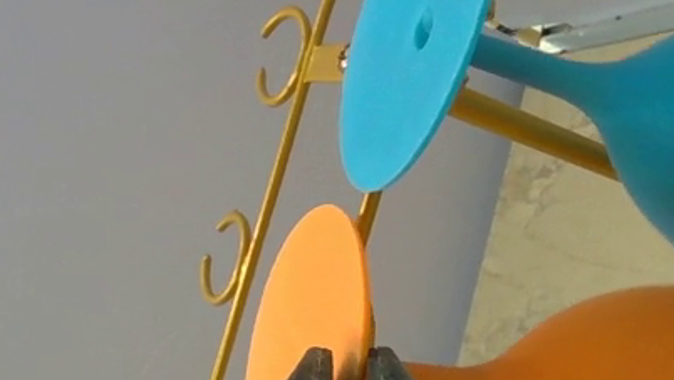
Operator: which of point column 440, row 183 and point column 589, row 91 does the camera see from farther away
A. point column 440, row 183 B. point column 589, row 91
Robot: A
Operator: From where this photo was taken, how far away is point column 403, row 342?
A. 548 centimeters B. 133 centimeters C. 66 centimeters D. 270 centimeters
Robot: C
Operator: What's the 3D distance point column 565, row 216 to point column 403, row 342?
A. 11 centimeters B. 6 centimeters C. 19 centimeters
Robot: C
